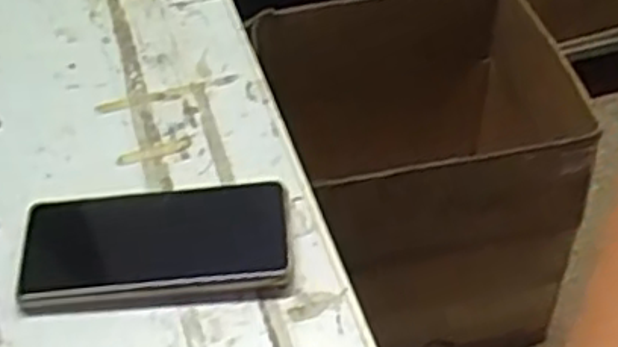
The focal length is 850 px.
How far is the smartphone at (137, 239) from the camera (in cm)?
51.5
